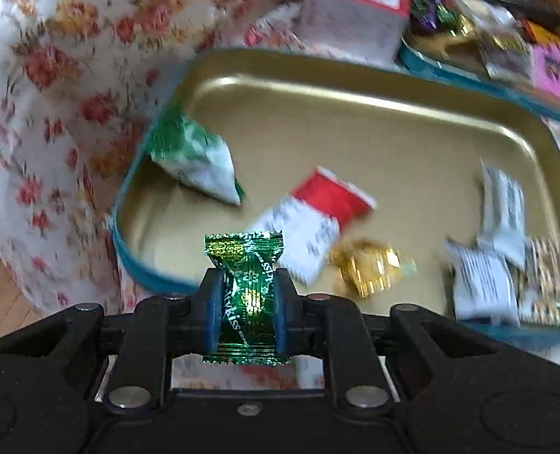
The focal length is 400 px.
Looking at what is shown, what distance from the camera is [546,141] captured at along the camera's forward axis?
285mm

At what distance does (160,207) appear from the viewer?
0.803ft

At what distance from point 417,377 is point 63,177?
8.74 inches

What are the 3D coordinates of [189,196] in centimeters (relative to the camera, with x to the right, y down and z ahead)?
(-5.8, -1.9, 25.4)

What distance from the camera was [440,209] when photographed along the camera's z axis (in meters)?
0.271

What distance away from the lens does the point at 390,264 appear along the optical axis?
208 millimetres

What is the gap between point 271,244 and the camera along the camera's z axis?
5.57 inches

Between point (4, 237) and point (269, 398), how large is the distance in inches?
8.74

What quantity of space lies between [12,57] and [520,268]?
0.330m

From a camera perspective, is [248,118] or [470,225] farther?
[248,118]

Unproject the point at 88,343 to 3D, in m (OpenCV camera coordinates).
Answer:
(-0.042, 0.027, 0.080)

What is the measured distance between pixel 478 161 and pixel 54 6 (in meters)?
0.318

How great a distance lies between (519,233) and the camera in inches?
9.41

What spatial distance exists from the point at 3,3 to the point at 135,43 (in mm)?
96

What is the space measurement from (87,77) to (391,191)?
0.701ft

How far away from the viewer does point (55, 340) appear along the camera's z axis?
3.11 inches

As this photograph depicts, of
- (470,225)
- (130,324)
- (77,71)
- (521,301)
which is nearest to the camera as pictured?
(130,324)

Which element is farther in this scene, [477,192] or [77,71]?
[477,192]

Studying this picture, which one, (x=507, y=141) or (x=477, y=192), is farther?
(x=507, y=141)

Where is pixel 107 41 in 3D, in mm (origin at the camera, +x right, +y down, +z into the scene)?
(-101, -108, 202)

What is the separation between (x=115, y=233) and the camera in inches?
7.46

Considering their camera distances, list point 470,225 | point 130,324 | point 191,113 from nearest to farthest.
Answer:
1. point 130,324
2. point 470,225
3. point 191,113

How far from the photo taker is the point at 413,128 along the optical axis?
1.024ft
